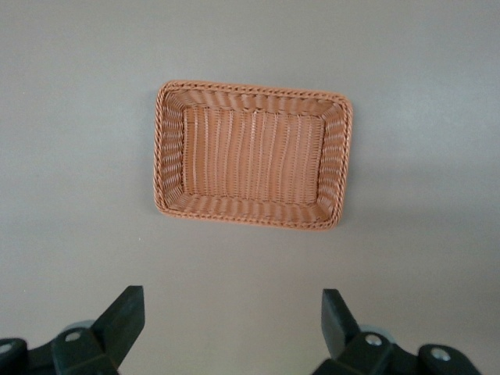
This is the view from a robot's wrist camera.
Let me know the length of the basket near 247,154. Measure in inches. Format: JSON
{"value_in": 13.5}
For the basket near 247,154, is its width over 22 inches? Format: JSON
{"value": false}
